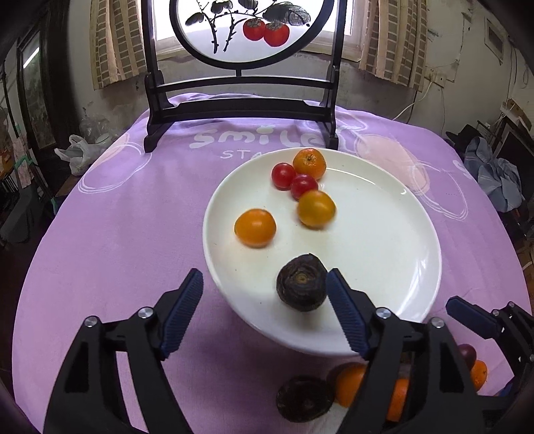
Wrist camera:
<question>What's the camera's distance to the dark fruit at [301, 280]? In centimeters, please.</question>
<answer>The camera is 15.3cm from the dark fruit at [301, 280].</answer>
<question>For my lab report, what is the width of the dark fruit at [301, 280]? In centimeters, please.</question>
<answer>Close to 4.3cm.</answer>
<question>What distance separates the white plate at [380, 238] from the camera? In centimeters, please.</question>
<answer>The camera is 20.7cm from the white plate at [380, 238].</answer>
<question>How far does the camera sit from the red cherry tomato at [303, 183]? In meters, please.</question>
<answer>0.225m or so.</answer>
